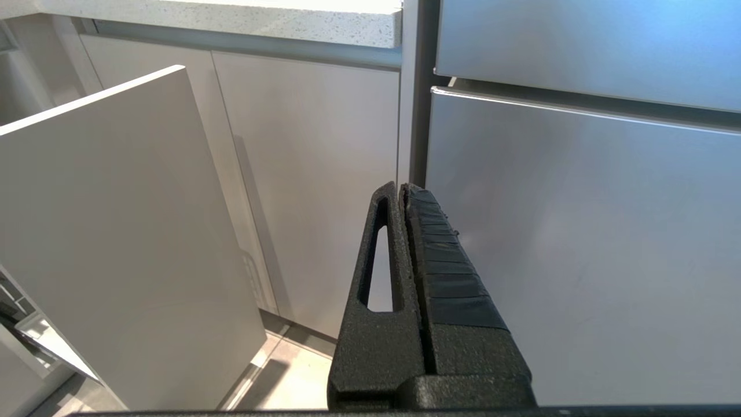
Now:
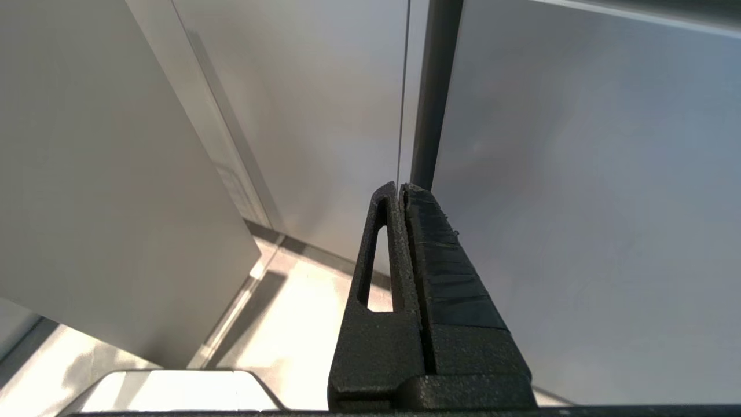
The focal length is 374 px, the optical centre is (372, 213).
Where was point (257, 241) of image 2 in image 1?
[262, 331]
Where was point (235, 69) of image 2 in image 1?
[269, 167]
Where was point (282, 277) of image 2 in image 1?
[285, 365]
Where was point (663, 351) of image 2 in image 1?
[634, 399]
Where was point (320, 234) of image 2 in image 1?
[325, 320]
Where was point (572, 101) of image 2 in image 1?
[508, 172]
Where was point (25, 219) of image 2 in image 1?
[98, 267]
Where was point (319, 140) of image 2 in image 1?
[330, 224]
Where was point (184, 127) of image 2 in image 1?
[223, 211]
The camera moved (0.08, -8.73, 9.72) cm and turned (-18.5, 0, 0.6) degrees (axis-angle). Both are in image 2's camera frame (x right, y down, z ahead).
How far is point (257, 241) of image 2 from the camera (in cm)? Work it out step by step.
In image 1: (262, 331)
Lens distortion: small
Corrected for the turn = (262, 331) rotated by (18.5, 0, -0.6) degrees = (268, 208)
Parallax in y = 208 - 241 = -33 px
Pixels from centre = 208 - 213 = -5 px
Depth = (focal length · move down - pixels from centre · move ahead) / parallax = (374 · (-8.73) - (-5) · 9.72) / (-33) = (-3265.02 - (-48.6)) / (-33) = -3216.42 / (-33) = 97.5 cm
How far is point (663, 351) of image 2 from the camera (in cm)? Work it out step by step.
In image 1: (634, 399)
Lens distortion: small
Corrected for the turn = (634, 399) rotated by (18.5, 0, -0.6) degrees = (610, 263)
Parallax in y = 263 - 351 = -88 px
Pixels from centre = 263 - 213 = 50 px
Depth = (focal length · move down - pixels from centre · move ahead) / parallax = (374 · (-8.73) - 50 · 9.72) / (-88) = (-3265.02 - 486) / (-88) = -3751.02 / (-88) = 42.6 cm
